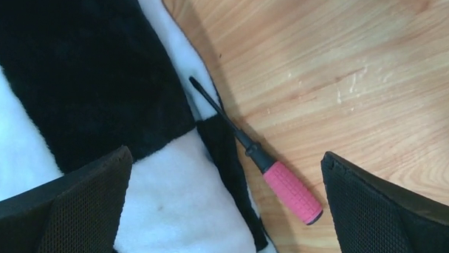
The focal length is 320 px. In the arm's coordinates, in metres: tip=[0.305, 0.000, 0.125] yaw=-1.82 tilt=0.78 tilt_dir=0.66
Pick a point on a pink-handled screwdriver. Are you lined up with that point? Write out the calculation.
Pink-handled screwdriver: at (288, 191)
Where the gripper would land, going straight down: (322, 88)
Error right in the image ≈ -0.010 m
Error up in the image ≈ -0.086 m
Image right, in the arm's axes = (cos(yaw), sin(yaw)) = (cos(-1.82), sin(-1.82)) = (-0.247, -0.969)
Image up, in the arm's axes = (-sin(yaw), cos(yaw)) = (0.969, -0.247)
Move = error right × image right + error up × image up = -0.010 × (-0.247, -0.969) + (-0.086) × (0.969, -0.247) = (-0.081, 0.031) m
Goal = tip + move = (0.305, 0.000) + (-0.081, 0.031) = (0.224, 0.031) m
Distance to move = √((-0.081)² + 0.031²) = 0.087 m
Lined up (within 0.02 m)? 0.087 ≥ 0.02, so no
